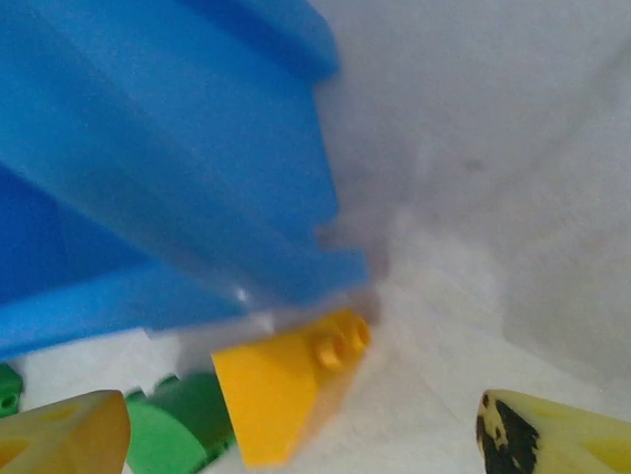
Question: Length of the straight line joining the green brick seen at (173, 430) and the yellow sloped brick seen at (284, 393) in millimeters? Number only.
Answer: 41

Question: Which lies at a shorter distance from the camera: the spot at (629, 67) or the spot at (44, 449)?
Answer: spot at (44, 449)

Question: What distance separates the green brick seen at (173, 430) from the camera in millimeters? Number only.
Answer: 121

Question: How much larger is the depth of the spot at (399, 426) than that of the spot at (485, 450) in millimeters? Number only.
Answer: 33

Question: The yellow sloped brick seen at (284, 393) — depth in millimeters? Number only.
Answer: 104

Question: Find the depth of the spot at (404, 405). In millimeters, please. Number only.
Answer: 124

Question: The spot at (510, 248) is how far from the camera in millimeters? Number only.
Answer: 110

